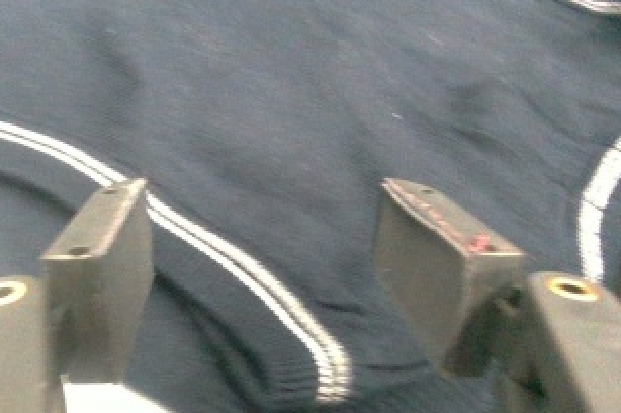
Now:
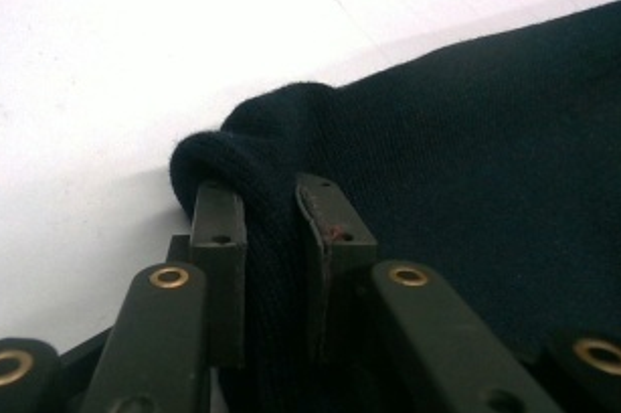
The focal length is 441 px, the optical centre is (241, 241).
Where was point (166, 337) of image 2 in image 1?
on the gripper
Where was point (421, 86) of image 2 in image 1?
out of view
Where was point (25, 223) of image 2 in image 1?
out of view
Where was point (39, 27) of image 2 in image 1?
out of view
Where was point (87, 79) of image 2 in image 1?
out of view
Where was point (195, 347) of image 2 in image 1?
on the gripper
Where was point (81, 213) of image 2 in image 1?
out of view
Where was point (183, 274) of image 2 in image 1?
on the gripper
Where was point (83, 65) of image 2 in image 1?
out of view
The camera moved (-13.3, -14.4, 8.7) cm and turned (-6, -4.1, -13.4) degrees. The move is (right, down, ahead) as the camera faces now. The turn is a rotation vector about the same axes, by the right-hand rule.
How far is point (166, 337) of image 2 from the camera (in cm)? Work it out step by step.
Same point in image 1: it moves with the camera, so can't triangulate
Estimated depth: about 6.1 cm
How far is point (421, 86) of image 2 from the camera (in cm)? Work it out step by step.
Same point in image 1: out of view, so can't triangulate
Estimated depth: about 12.4 cm
